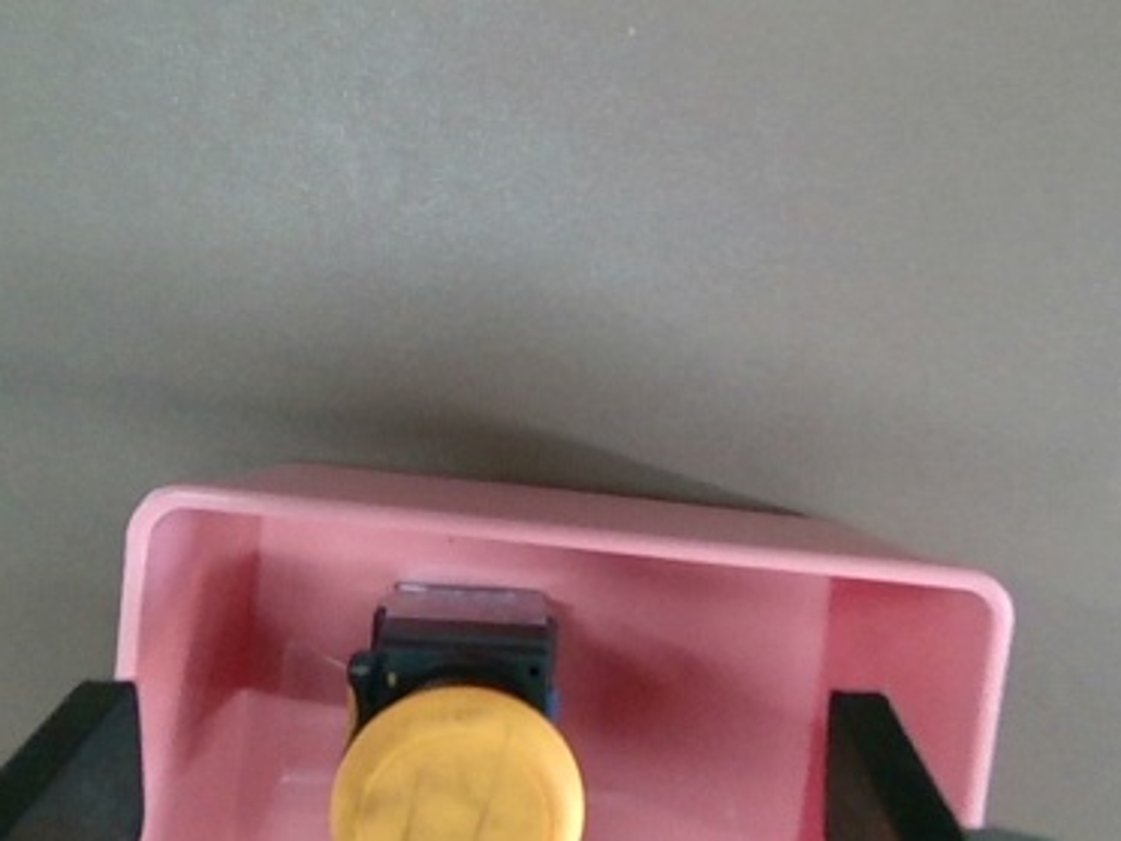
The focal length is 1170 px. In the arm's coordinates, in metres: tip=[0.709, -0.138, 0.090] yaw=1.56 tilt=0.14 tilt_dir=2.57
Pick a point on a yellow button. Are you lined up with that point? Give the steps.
Yellow button: pixel (459, 788)
Spot straight below the gripper: (492, 675)
Error right in the image ≈ -0.006 m
Error up in the image ≈ -0.014 m
Image right, in the arm's axes = (cos(yaw), sin(yaw)) = (cos(1.56), sin(1.56)) = (0.011, 1.000)
Image up, in the arm's axes = (-sin(yaw), cos(yaw)) = (-1.000, 0.011)
Move = error right · image right + error up · image up = -0.006 · (0.011, 1.000) + (-0.014) · (-1.000, 0.011) = (0.014, -0.006) m
New position = tip + move = (0.709, -0.138) + (0.014, -0.006) = (0.723, -0.144) m
Length of the move = √(0.014² + (-0.006)²) = 0.015 m
Lined up (within 0.02 m)? 0.015 < 0.02, so yes
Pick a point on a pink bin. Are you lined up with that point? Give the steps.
Pink bin: pixel (715, 622)
Spot straight below the gripper: (492, 675)
Error right in the image ≈ 0.050 m
Error up in the image ≈ -0.013 m (measured parallel to the ground, though from here the point appears above the landing spot)
Image right, in the arm's axes = (cos(yaw), sin(yaw)) = (cos(1.56), sin(1.56)) = (0.011, 1.000)
Image up, in the arm's axes = (-sin(yaw), cos(yaw)) = (-1.000, 0.011)
Move = error right · image right + error up · image up = 0.050 · (0.011, 1.000) + (-0.013) · (-1.000, 0.011) = (0.014, 0.050) m
New position = tip + move = (0.709, -0.138) + (0.014, 0.050) = (0.723, -0.088) m
Length of the move = √(0.014² + 0.050²) = 0.052 m
Lined up (within 0.02 m)? 0.052 ≥ 0.02, so no
